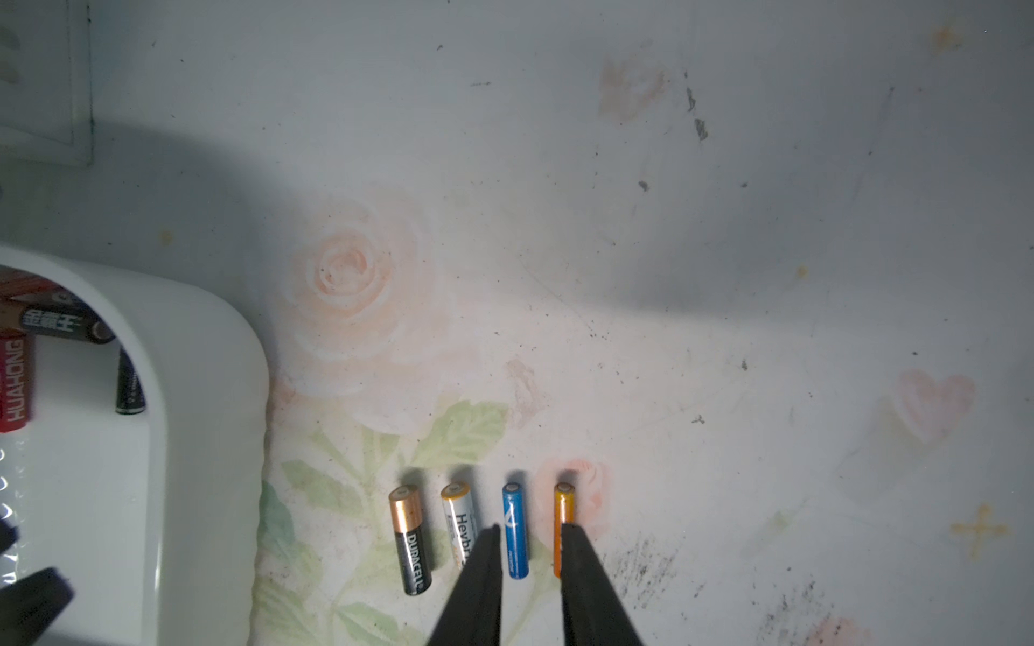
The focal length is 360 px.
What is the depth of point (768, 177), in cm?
16.2
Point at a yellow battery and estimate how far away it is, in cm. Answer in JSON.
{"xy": [565, 490], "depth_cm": 17.7}
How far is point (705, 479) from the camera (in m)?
0.18
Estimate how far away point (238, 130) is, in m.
0.17
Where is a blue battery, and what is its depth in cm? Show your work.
Pixel: (511, 492)
Endpoints: (511, 482), (519, 579)
Span in pixels = sqrt((519 - 511)^2 + (579 - 482)^2) = 97 px
Actual span ≈ 4.6 cm
Depth = focal length * actual span / span in pixels = 360 * 4.6 / 97 = 17.1 cm
